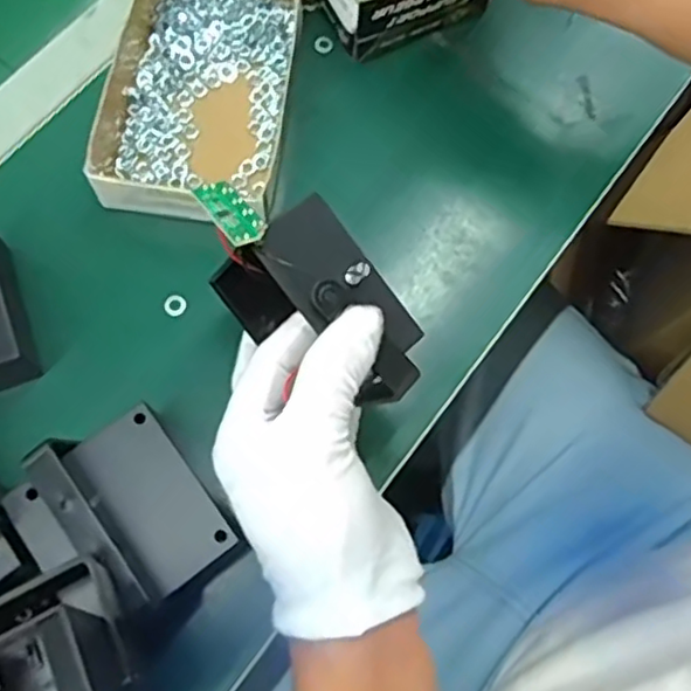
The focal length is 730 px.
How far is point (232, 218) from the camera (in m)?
0.301
